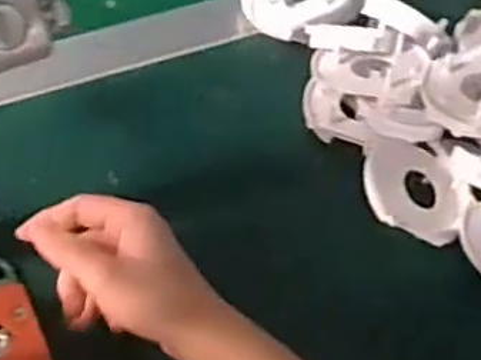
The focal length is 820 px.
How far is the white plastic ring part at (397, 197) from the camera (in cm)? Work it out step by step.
Endpoints: (412, 144), (413, 236)
Actual size ≈ 5.4 cm
Size in pixels = √((413 - 412)² + (236 - 144)²) = 92 px
Depth = focal length · actual size / size in pixels = 820 · 5.4 / 92 = 48.1 cm
